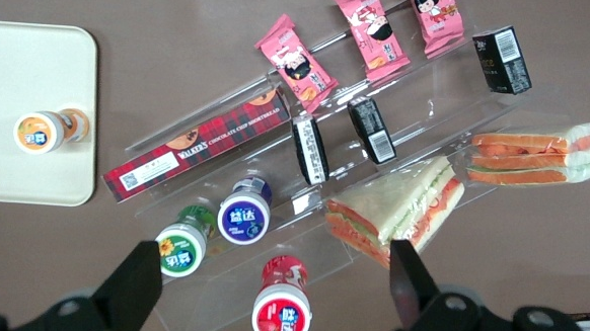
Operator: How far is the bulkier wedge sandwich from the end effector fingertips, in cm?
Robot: around 22.8 centimeters
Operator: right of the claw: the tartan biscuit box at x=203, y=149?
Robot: no
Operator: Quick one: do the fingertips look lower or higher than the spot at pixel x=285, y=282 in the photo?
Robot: higher
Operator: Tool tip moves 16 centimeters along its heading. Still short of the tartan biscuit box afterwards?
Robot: yes
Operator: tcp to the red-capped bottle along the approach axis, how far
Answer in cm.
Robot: around 19.1 centimeters
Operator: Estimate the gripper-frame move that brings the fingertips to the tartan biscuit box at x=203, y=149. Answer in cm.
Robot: left by 11.2 centimeters, down by 3.4 centimeters and forward by 31.2 centimeters
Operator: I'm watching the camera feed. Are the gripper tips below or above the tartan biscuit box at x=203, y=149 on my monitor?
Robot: below
